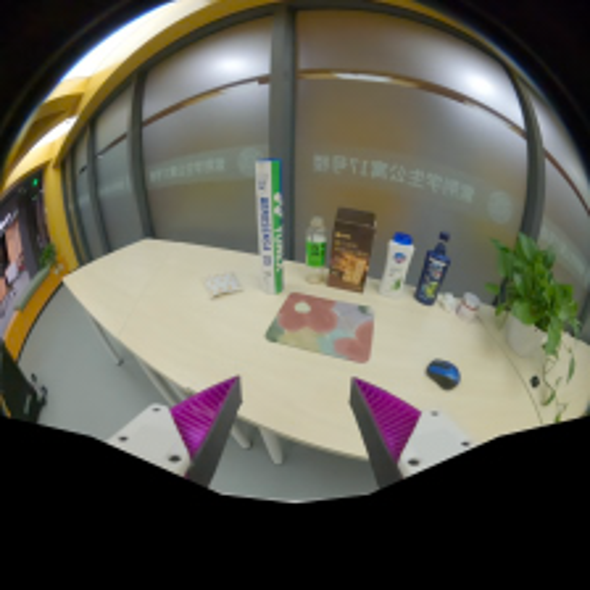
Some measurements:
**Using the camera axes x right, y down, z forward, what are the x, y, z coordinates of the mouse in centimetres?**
(33.7, 17.5, 41.1)

